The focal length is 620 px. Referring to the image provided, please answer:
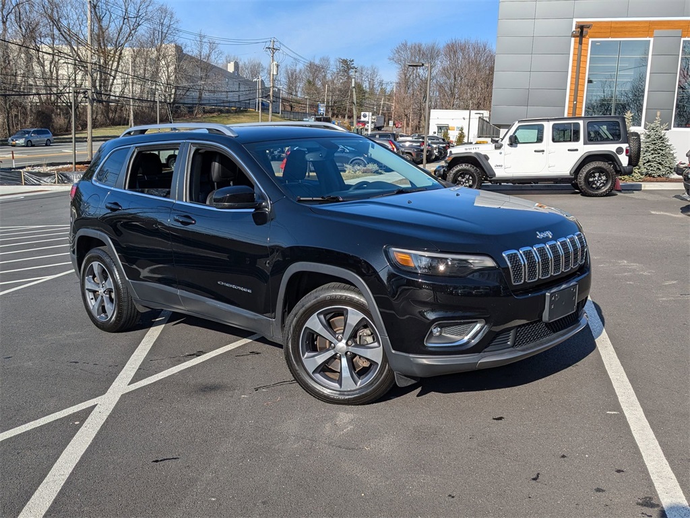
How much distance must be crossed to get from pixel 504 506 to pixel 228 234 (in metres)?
2.58

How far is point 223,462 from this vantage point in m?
3.42

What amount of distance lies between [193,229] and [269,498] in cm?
229

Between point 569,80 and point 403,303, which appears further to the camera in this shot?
point 569,80

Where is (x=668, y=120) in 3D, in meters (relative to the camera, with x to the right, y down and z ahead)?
(13.59, -5.81, 26.00)

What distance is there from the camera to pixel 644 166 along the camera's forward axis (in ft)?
69.6

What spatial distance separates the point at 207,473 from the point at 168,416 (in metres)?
0.82

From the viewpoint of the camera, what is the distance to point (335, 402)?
13.3 ft

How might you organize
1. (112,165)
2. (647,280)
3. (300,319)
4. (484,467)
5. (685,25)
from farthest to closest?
1. (685,25)
2. (647,280)
3. (112,165)
4. (300,319)
5. (484,467)

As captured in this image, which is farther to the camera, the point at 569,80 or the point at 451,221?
the point at 569,80

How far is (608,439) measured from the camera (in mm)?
3551

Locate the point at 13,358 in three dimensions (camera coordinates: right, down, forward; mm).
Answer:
(-2784, 835, 5207)

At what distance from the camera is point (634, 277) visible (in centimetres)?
744

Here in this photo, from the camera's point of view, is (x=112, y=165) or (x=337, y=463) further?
(x=112, y=165)

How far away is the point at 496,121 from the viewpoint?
2984 centimetres

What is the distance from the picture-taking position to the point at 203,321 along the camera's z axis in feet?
19.8

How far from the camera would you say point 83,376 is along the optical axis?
4770 millimetres

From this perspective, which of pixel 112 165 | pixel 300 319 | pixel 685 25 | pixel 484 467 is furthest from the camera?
pixel 685 25

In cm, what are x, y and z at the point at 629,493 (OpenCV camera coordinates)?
(138, 114, 302)

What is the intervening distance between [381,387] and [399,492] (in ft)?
2.91

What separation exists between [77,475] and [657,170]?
2192 cm

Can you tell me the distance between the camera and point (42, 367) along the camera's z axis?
4.98 metres

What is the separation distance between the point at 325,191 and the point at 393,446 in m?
1.88
